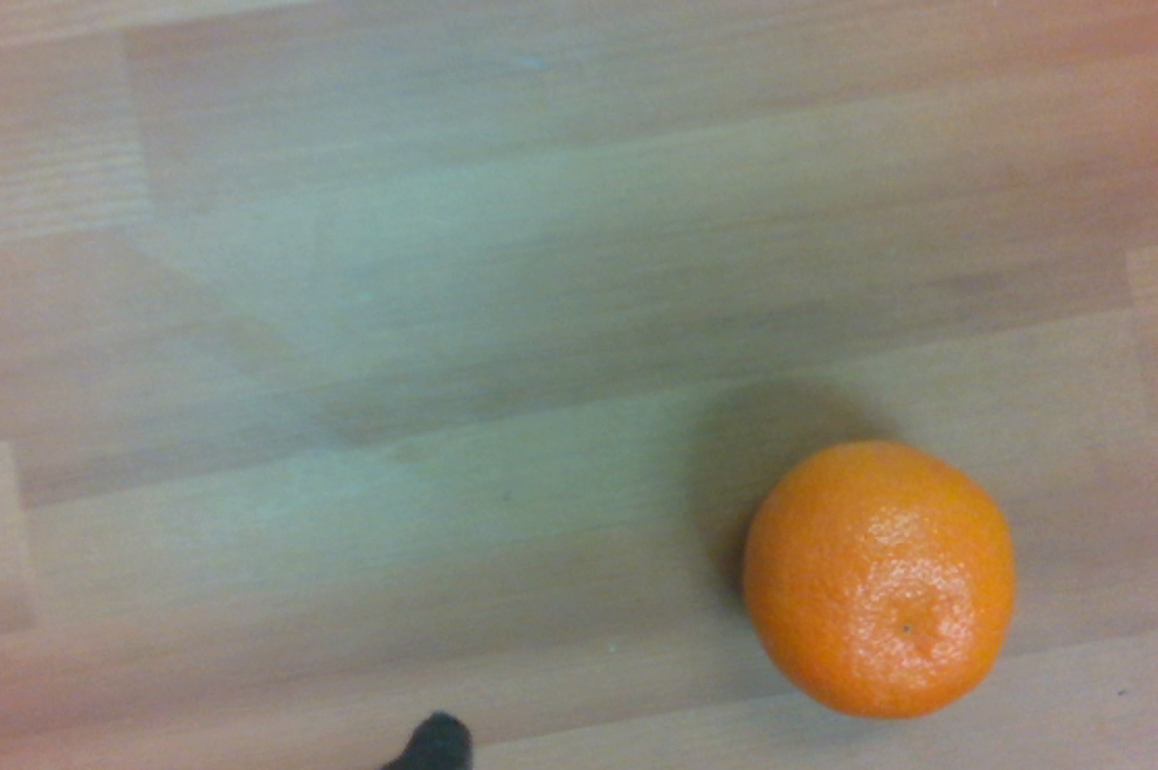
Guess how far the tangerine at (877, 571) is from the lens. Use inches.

9.4 in

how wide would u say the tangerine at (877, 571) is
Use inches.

2.0 in

